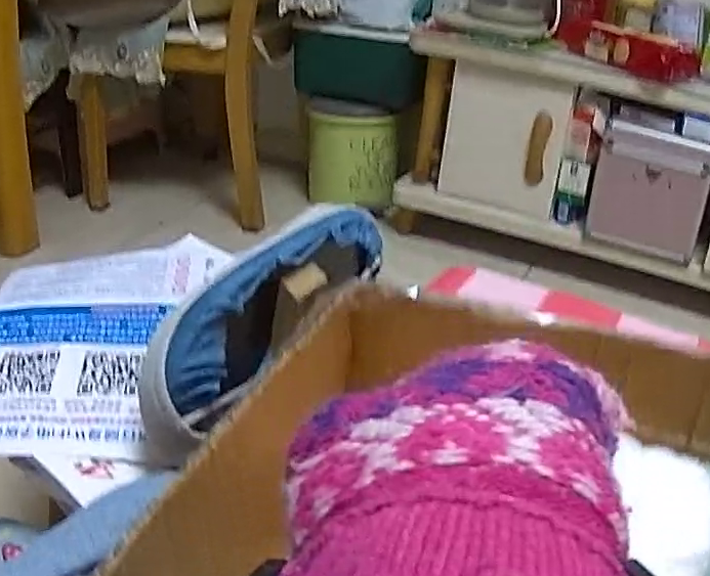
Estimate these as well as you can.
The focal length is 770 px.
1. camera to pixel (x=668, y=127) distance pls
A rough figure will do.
1.2 m
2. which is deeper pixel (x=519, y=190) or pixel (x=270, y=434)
Pixel (x=519, y=190)
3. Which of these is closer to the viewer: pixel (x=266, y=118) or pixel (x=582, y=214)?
Pixel (x=582, y=214)
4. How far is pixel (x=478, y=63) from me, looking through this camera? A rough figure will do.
1.3 m
